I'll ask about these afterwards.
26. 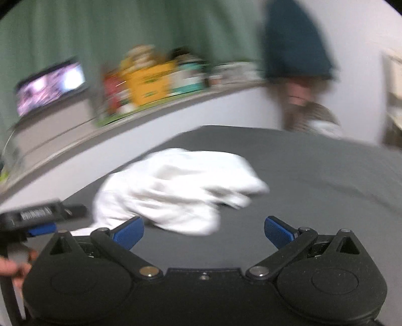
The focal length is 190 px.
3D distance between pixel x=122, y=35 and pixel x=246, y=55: 101 cm
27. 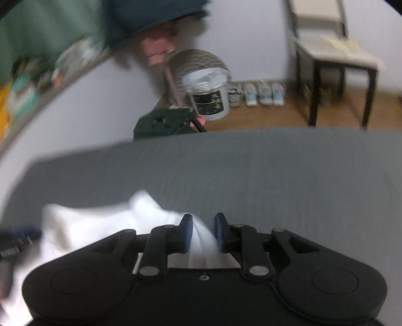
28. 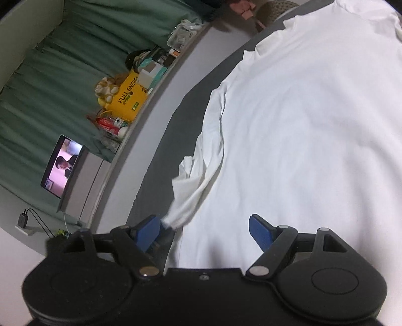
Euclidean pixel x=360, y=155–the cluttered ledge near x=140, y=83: 142 cm
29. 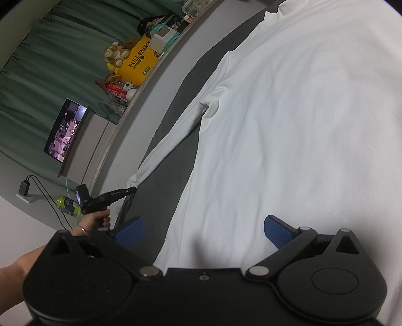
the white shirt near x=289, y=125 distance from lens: 18 cm
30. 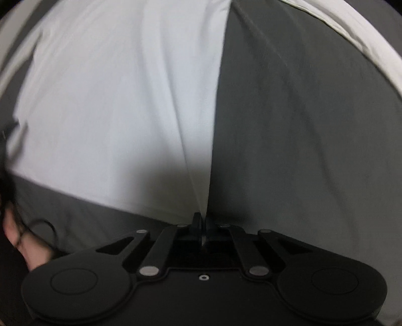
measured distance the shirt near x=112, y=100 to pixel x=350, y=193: 33 cm
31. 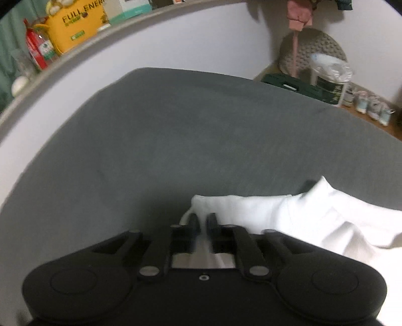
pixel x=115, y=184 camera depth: 22 cm
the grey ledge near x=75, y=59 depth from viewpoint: 36 cm
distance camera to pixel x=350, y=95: 86 cm
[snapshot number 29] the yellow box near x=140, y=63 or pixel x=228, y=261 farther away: the yellow box near x=140, y=63
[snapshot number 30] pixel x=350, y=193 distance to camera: 19 cm
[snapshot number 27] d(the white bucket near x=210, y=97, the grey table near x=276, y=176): 111 cm
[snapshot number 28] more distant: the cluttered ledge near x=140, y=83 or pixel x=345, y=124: the cluttered ledge near x=140, y=83
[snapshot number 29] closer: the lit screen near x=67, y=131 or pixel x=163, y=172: pixel x=163, y=172
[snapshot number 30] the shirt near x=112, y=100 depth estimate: 22 cm
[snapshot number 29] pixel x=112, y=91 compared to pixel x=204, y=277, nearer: pixel x=204, y=277
